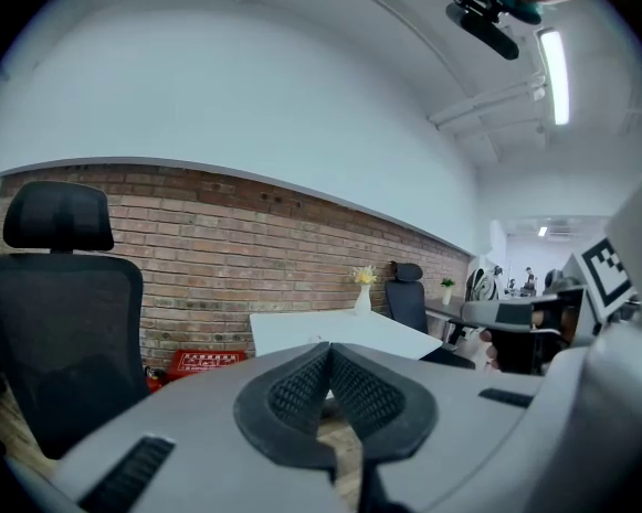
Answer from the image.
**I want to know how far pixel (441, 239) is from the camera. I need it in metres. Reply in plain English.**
In this image, the depth of pixel (441, 239) is roughly 1.55 m.

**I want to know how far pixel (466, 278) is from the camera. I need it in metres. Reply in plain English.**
In this image, the depth of pixel (466, 278) is roughly 2.35 m.

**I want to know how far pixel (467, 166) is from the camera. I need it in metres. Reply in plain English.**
In this image, the depth of pixel (467, 166) is roughly 2.02 m.

